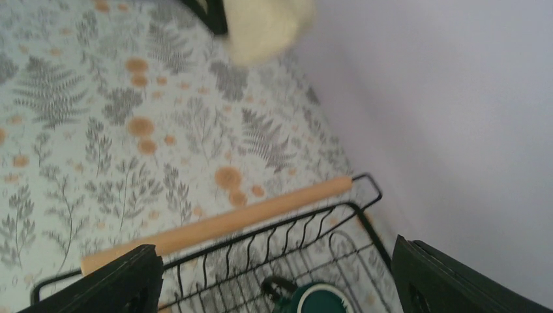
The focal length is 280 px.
The camera's distance to the point at (x=160, y=137) comes out to 19 inches.
Comparing the point at (x=348, y=64) and the point at (x=218, y=278), the smaller distance from the camera belongs to the point at (x=218, y=278).
distance from the point at (x=279, y=122) to the point at (x=348, y=64) is roughly 7 inches
The camera sees the point at (x=379, y=145) at a depth of 20 inches.
The point at (x=199, y=144) sits 20 inches from the camera.
The point at (x=102, y=219) has a depth from the camera of 15 inches.
